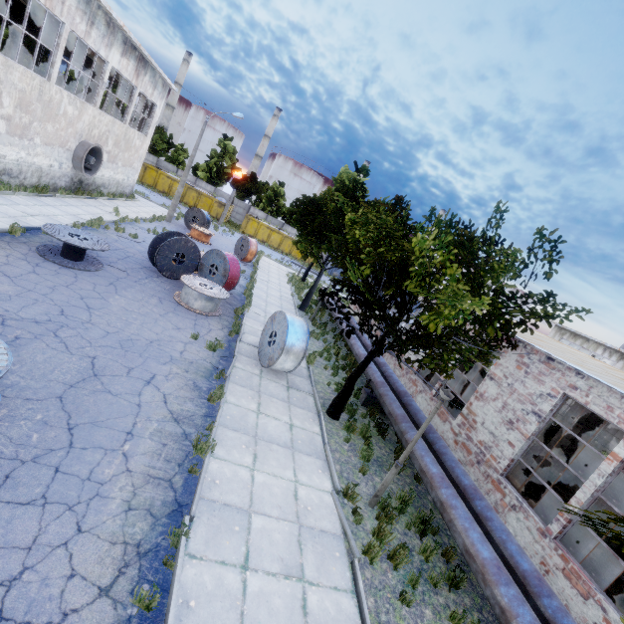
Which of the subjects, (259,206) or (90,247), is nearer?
(90,247)

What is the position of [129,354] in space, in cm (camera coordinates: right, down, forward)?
(-480, 112, 841)

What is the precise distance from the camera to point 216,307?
13.5m

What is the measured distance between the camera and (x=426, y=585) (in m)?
6.32

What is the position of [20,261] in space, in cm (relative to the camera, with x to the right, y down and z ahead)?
(-917, -161, 1002)

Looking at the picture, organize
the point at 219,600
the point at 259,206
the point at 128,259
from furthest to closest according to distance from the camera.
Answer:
the point at 259,206
the point at 128,259
the point at 219,600

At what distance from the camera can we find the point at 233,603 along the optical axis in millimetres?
4512

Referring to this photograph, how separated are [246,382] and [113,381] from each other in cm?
365

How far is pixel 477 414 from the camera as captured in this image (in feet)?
37.4

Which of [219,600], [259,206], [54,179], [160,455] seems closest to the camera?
[219,600]

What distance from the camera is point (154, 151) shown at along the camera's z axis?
4754 cm

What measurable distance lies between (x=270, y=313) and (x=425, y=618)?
531 inches

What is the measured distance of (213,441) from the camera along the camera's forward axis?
6649 millimetres

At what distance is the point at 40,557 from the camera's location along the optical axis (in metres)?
3.98

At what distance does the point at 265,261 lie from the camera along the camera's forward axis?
32.3 meters

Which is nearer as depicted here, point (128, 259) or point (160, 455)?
point (160, 455)

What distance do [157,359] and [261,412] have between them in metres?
3.20

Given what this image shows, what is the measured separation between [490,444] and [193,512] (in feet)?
30.9

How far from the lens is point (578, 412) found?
36.5ft

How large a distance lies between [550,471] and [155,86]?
33574 millimetres

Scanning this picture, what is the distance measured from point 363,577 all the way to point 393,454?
4.70 metres

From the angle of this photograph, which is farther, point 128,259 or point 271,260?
point 271,260

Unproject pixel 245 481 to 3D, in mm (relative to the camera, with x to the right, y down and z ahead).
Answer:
(-1356, 3430, 6506)
